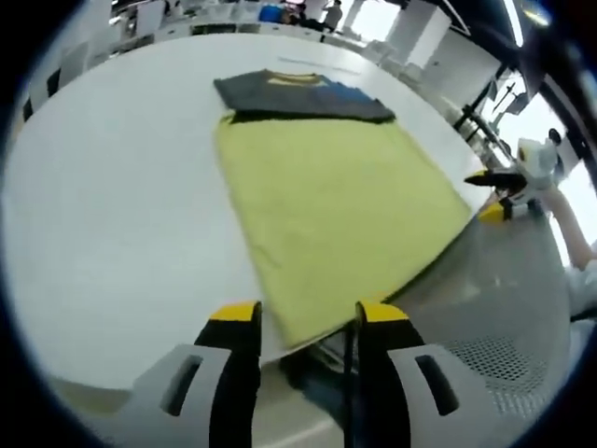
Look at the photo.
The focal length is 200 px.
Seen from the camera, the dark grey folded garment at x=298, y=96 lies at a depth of 286 millimeters.
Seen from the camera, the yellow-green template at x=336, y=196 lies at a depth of 193 millimeters.
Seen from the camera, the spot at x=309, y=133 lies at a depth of 238 millimeters.
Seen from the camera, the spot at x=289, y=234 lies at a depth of 157 millimeters.
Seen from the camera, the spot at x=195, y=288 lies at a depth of 115 millimeters.
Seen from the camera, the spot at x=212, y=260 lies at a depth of 129 millimeters.
